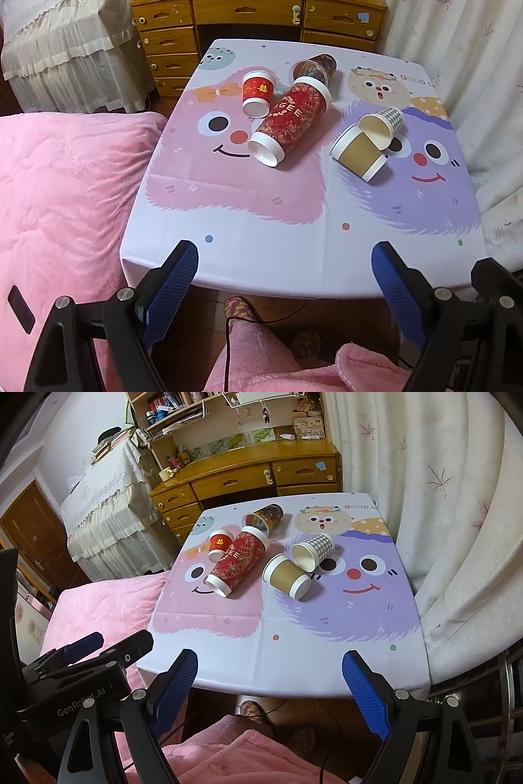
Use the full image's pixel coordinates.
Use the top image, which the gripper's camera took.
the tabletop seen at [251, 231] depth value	38.1 cm
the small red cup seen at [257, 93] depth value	47.0 cm
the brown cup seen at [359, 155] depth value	40.6 cm
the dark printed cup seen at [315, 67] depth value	48.5 cm
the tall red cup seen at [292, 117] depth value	41.7 cm
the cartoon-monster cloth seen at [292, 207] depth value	40.7 cm
